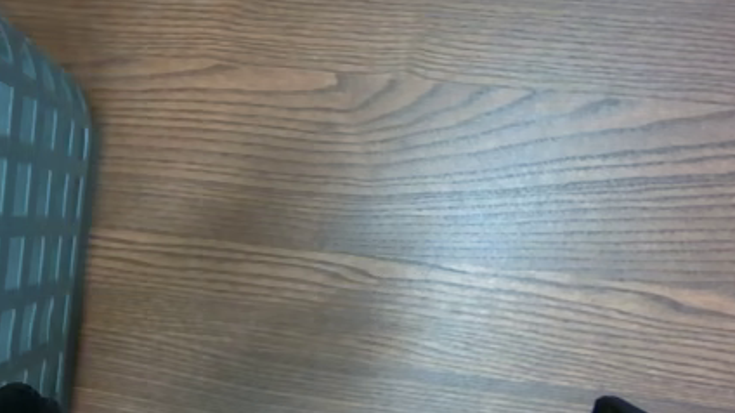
Input: How far would I have to move to get from the surface at (179, 281) to the surface at (307, 153) in a straight line in m? Reply in plain English.
Output: It comes to 0.13 meters.
Input: What's the length of the vector from the surface at (338, 2) to the surface at (481, 37) in m? Reply in plain English.
Output: About 0.10 meters, straight-line.
Input: What is the depth value of the surface at (156, 193) in m? Reply in plain English.
Output: About 0.38 meters from the camera.
Input: What depth does the camera see the surface at (338, 2) at in m? Reply in plain English.
Output: The camera is 0.39 meters from the surface at (338, 2).
Input: How far into the scene is the surface at (307, 153), counting from the camera in m? Reply in plain English.
Output: Roughly 0.38 meters.
Input: I'm wondering how far the surface at (522, 9) is from the surface at (156, 193). (Unit: m) Reply in plain English.
Output: roughly 0.28 meters
Input: Looking at this photo, what's the depth of the surface at (481, 37) in m? Reply in plain English.
Output: Roughly 0.39 meters.
Input: The surface at (179, 281) is how far from the camera in m? Reply in plain English.
Output: Depth: 0.38 meters.
